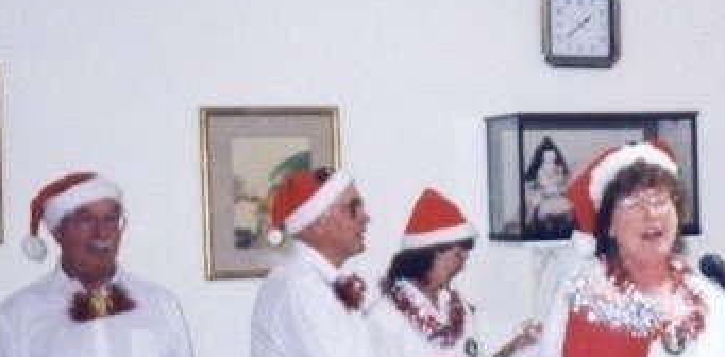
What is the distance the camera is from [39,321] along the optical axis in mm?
4212

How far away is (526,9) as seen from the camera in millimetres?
5238

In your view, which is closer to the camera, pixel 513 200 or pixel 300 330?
pixel 300 330

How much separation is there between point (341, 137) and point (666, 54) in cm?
114

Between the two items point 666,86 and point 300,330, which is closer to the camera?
point 300,330

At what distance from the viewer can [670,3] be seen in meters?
5.35

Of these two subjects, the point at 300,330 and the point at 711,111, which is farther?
the point at 711,111

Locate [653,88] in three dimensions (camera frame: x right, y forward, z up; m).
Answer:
(0.96, 5.32, 0.30)

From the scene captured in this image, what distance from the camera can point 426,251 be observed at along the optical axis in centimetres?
446

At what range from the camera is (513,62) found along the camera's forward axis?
5.21 metres

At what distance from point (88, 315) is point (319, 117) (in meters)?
1.16

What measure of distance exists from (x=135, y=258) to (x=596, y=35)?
1.62 metres

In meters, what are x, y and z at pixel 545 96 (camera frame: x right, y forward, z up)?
(0.59, 5.23, 0.26)

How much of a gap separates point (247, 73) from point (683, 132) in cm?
139

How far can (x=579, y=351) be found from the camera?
3.07 metres

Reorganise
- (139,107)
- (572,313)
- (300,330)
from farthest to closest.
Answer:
(139,107) → (300,330) → (572,313)

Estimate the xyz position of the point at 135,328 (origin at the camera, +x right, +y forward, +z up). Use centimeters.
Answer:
(-58, 422, -38)

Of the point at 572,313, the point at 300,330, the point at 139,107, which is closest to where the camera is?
the point at 572,313

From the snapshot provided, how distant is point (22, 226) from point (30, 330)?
686 mm

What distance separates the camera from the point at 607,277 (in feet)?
10.4

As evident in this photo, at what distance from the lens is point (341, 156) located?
5.07 metres

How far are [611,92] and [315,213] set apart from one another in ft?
4.57

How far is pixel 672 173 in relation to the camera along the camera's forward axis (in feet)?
10.6
